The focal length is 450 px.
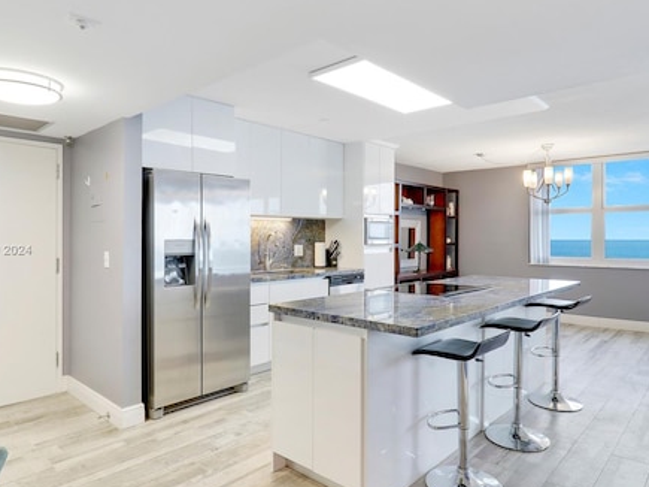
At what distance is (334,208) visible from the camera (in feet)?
17.2

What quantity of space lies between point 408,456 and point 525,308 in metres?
1.79

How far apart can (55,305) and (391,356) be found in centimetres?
306

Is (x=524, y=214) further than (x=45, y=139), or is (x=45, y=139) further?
(x=524, y=214)

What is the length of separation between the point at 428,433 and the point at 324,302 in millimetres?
938

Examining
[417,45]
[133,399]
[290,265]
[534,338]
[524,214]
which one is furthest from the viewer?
[524,214]

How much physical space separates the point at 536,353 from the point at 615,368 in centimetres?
172

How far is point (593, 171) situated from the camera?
6666mm

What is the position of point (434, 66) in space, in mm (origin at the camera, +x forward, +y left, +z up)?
(2406, -585, 937)

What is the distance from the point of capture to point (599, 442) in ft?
9.59

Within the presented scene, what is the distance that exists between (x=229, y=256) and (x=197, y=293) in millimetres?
416

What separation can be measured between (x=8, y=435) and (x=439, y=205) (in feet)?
21.2

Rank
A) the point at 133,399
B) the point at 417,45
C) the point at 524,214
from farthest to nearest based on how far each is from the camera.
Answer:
the point at 524,214 > the point at 133,399 > the point at 417,45

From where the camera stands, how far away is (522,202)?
7265mm

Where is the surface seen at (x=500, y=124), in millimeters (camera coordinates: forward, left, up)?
(4655, -1806, 1215)

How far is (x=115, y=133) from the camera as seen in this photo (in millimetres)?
3263

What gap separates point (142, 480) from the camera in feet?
7.97

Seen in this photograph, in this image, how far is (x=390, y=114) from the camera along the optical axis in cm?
397

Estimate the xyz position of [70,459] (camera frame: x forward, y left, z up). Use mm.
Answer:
(2676, 1539, -1308)

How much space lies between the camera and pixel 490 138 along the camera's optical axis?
5278 mm

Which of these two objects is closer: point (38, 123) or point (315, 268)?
point (38, 123)

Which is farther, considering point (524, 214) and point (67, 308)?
point (524, 214)

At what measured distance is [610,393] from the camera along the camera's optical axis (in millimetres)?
3825
